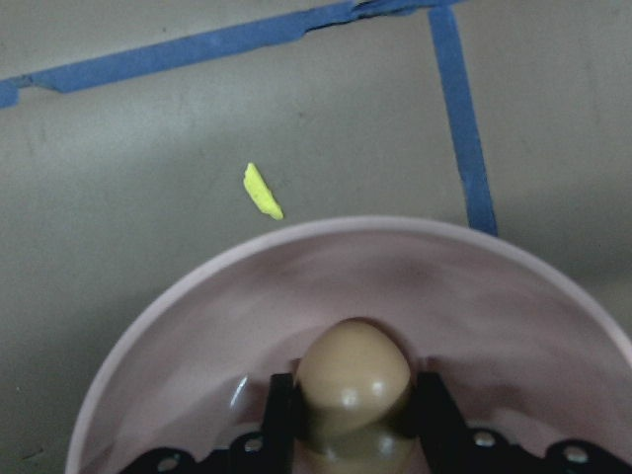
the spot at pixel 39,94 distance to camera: 16.6 centimeters
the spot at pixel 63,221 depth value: 17.0 centimeters
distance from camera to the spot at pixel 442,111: 16.6 centimeters
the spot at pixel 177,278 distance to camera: 17.2 centimeters
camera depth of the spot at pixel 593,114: 16.6 centimeters
